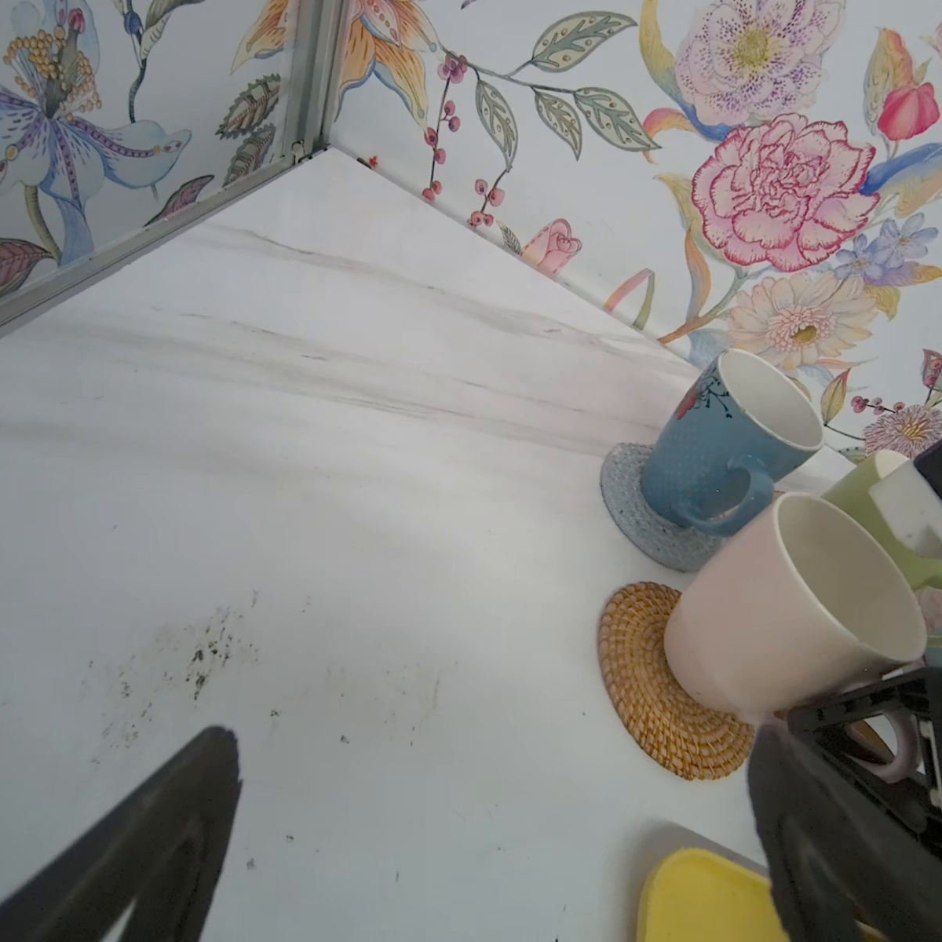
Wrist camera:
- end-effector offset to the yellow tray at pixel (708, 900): right by 4.0 in, down by 7.6 in, forward by 2.8 in
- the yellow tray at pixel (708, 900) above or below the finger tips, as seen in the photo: below
